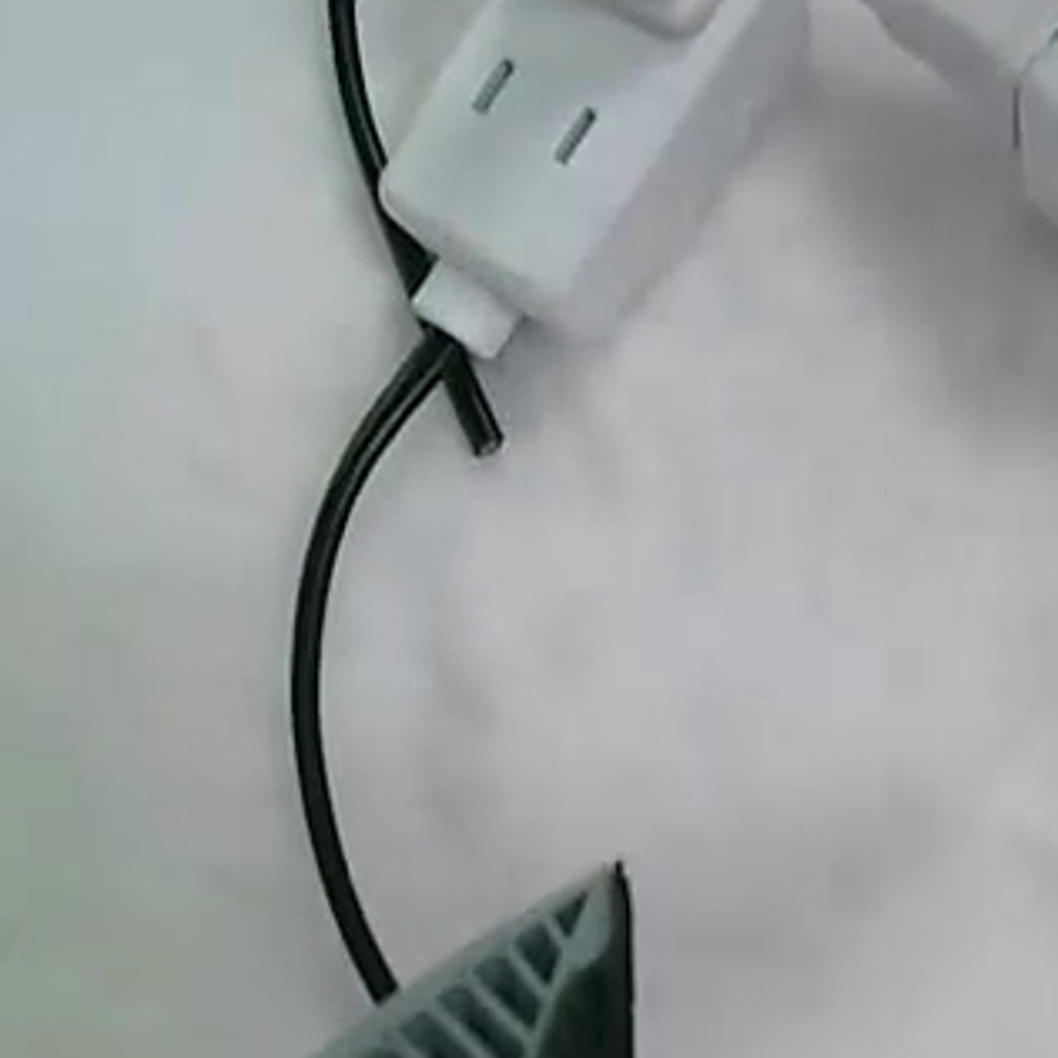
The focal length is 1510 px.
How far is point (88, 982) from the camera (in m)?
0.190
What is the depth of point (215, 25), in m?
0.198
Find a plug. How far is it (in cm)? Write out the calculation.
Location: (600, 102)
Edges: (453, 54), (731, 171)
Size in the image = sqrt((731 - 453)^2 + (171 - 54)^2) = 302 px
Physical size ≈ 3.4 cm
Depth = focal length * physical size / size in the image = 1510 * 3.4 / 302 = 17.0 cm
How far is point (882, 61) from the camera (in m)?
0.179
